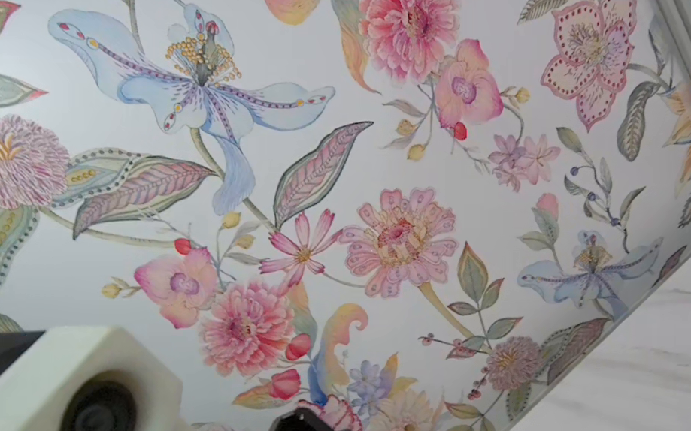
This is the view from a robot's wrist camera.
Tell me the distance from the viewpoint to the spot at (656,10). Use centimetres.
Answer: 61.2 centimetres from the camera.
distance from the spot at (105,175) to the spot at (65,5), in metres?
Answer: Best guess: 0.154 metres.
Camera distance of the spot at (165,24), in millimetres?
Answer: 586 millimetres or so.
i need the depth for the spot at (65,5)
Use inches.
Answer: It's about 22.7 inches away.
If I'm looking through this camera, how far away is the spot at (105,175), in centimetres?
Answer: The depth is 61.6 centimetres.
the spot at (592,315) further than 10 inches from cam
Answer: yep
